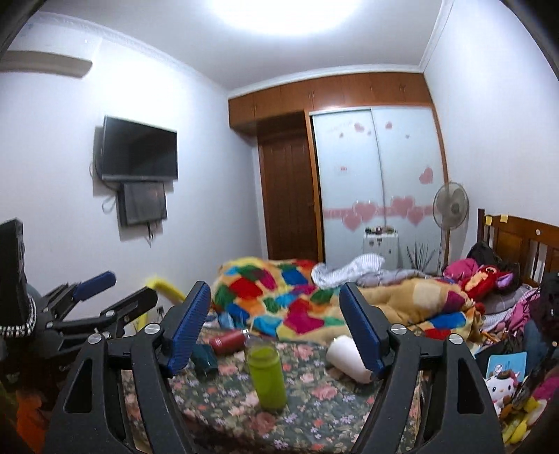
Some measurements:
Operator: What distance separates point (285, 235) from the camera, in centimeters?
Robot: About 327.1 cm
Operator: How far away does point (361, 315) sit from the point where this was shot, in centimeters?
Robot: About 8.2 cm
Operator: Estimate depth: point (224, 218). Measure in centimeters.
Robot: About 250.4 cm
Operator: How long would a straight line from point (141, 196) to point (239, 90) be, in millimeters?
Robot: About 2055 mm
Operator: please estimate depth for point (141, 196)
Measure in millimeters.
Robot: About 1327 mm
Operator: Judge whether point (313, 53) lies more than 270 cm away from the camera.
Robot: Nope
